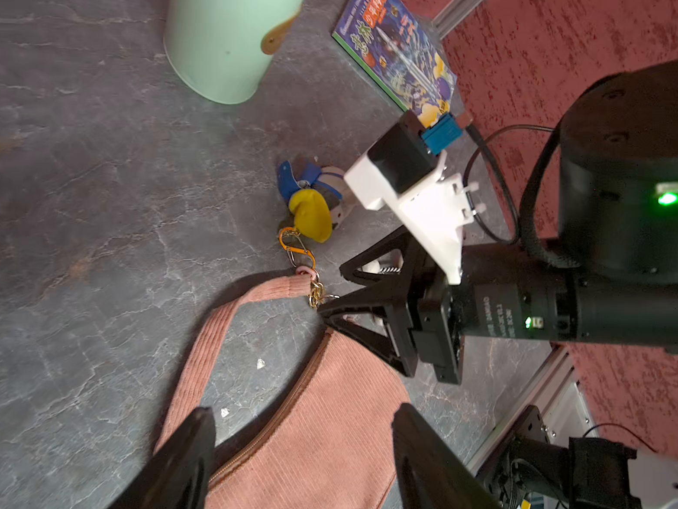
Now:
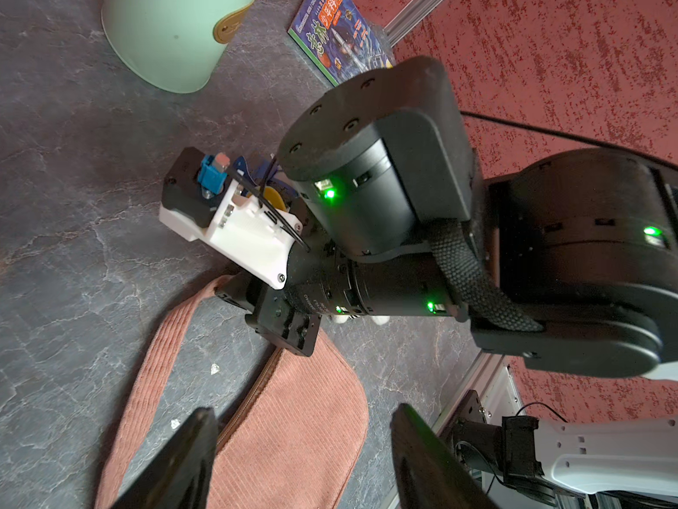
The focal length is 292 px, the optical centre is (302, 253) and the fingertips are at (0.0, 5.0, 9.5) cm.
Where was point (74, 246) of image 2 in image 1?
[141, 247]
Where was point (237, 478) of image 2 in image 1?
[281, 470]
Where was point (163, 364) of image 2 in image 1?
[207, 358]
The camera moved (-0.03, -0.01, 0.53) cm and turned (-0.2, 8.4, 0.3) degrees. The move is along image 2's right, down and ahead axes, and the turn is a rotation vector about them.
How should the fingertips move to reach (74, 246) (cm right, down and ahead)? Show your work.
Same point in image 1: (141, 247)
Lens distortion: small
Without the rotation = (141, 247) rotated by (0.2, -8.4, -0.3) degrees = (80, 246)
Parallax in x = 80 - 74 = 6 px, too small to triangulate
Estimated depth ≈ 22.1 cm
Right of the camera = (x - centre x) · depth / focal length = (74 - 302) · 22.1 / 292 = -17.3 cm
Down from the camera = (y - centre y) · depth / focal length = (246 - 253) · 22.1 / 292 = -0.5 cm
From the fingertips = (right, down, depth) - fingertips = (-17.3, -0.5, 22.1) - (0.0, 5.0, 9.5) = (-17.3, -5.5, 12.6) cm
If I closed now, would that point be between the fingertips? no
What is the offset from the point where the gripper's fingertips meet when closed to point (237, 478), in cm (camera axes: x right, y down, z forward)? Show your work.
Same point in image 1: (281, 470)
Lens distortion: small
Without the rotation = (281, 470) rotated by (0.2, -8.4, -0.3) degrees = (238, 473)
Parallax in y = 473 - 478 = -5 px, too small to triangulate
Estimated depth ≈ 23.9 cm
Right of the camera ≈ -5.3 cm
Down from the camera ≈ 17.3 cm
From the fingertips = (right, down, depth) - fingertips = (-5.3, 17.3, 23.9) - (0.0, 5.0, 9.5) = (-5.3, 12.3, 14.4) cm
If I closed now, would that point be between the fingertips? no
